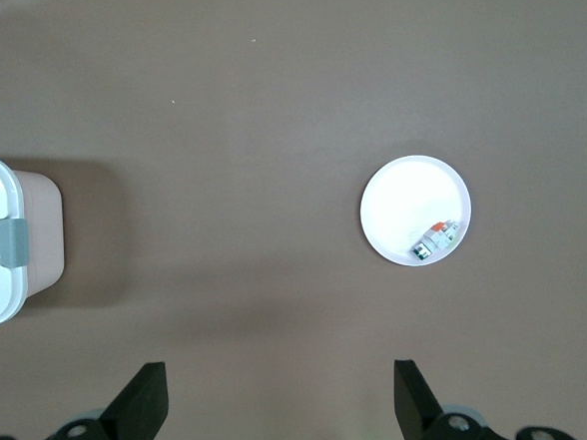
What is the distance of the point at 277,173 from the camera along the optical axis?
0.657 meters

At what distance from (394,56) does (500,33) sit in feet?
0.585

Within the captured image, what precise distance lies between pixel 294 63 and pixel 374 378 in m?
0.564

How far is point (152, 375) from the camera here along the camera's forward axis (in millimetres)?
137

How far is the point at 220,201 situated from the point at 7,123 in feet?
1.245

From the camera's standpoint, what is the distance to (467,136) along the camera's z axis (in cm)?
64.2

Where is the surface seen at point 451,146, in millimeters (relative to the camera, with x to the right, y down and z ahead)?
(267, -125, 644)

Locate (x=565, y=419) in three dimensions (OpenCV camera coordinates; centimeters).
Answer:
(49.9, 36.6, 67.8)

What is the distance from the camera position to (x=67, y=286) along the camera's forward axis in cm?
68.4

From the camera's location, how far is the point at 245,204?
66.3 cm

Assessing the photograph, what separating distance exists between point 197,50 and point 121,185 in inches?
10.20

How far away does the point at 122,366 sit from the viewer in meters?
0.694

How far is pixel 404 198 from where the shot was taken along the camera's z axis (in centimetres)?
65.0

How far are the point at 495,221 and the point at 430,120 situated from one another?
0.682 feet

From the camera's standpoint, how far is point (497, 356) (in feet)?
2.205

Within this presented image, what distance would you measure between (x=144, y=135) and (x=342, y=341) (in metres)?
0.494

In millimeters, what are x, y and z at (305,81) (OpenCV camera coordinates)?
(21, -230, 643)

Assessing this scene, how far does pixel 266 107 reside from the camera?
2.127 feet

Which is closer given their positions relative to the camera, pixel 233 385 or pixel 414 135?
pixel 414 135
